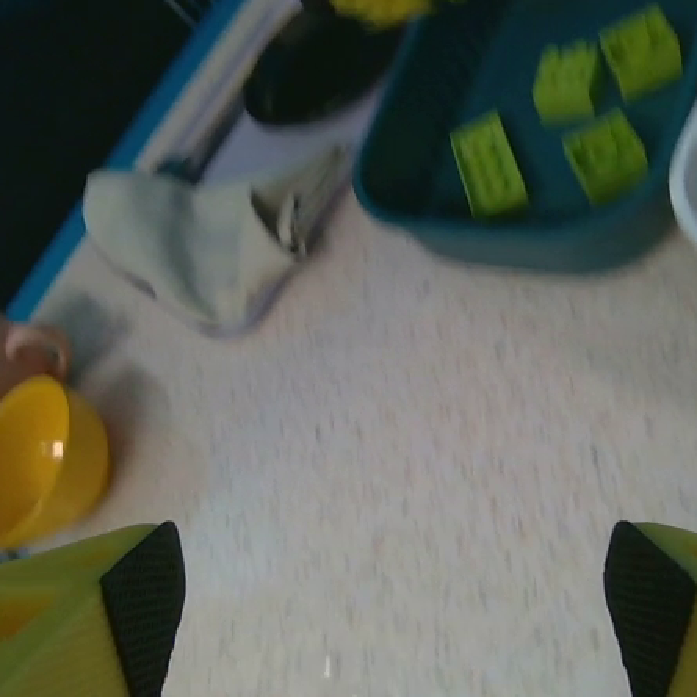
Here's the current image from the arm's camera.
[request] If the gripper swept sideways toward the green brick at pixel column 606, row 155, which of its sides, left or right, would the gripper reach first, as seen from the camera?
[reply] left
[request] Which side of the gripper, from the camera's view, would a correct description put the green brick at pixel column 606, row 155 on, right or left?
[reply] right
